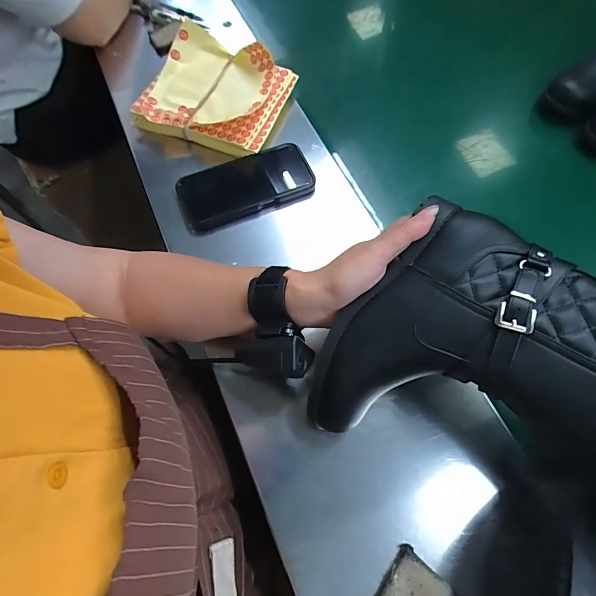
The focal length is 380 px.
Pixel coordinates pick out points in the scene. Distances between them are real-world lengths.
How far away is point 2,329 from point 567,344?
0.359 meters

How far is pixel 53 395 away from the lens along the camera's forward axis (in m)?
0.217

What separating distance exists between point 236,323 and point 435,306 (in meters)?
0.174

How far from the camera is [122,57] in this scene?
1.955 ft

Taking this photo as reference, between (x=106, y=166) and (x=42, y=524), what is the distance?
2.686 ft

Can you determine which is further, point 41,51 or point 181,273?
point 41,51

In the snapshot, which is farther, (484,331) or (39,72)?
(39,72)

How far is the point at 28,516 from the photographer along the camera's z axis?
0.180 metres

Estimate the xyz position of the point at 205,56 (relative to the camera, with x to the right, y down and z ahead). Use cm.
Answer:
(-12.9, -33.8, 52.8)

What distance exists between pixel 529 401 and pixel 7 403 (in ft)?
1.080

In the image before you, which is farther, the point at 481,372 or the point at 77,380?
the point at 481,372

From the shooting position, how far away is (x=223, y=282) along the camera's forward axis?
0.350 meters

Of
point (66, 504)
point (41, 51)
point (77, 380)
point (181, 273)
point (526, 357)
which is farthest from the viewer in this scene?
point (41, 51)

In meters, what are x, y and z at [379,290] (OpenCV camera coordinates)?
(0.068, -0.006, 0.312)

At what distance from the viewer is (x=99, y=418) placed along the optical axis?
23.9 centimetres

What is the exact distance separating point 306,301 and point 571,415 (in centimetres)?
20.5

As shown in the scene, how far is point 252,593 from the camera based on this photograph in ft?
1.286

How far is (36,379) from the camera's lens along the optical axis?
21.3cm

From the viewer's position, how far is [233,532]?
39.0 cm

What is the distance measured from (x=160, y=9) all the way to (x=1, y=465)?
0.703 metres

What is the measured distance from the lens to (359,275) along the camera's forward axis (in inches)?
11.78

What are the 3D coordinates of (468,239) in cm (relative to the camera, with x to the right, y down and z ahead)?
(13.8, -4.7, 30.4)

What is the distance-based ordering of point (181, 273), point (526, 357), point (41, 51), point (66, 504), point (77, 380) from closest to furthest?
1. point (66, 504)
2. point (77, 380)
3. point (526, 357)
4. point (181, 273)
5. point (41, 51)
